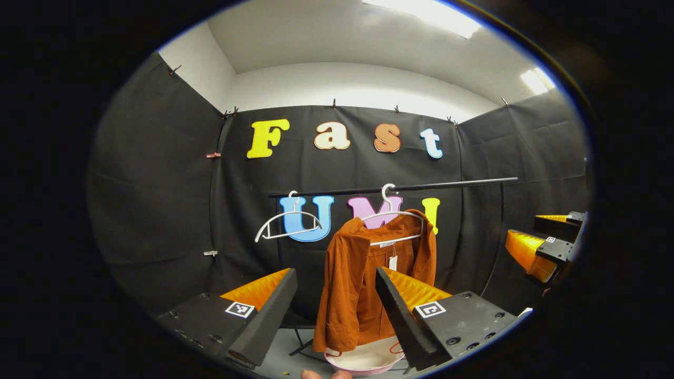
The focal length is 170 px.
The picture puts the rust shirt near (368,284) at a depth of 458 mm.
Of the point at (422,226) and the point at (319,86), the one farther from the camera is the point at (319,86).
The point at (207,175) lies at roughly 890 mm from the camera.
distance from the point at (310,206) to the point at (207,175) is roughly 758 mm
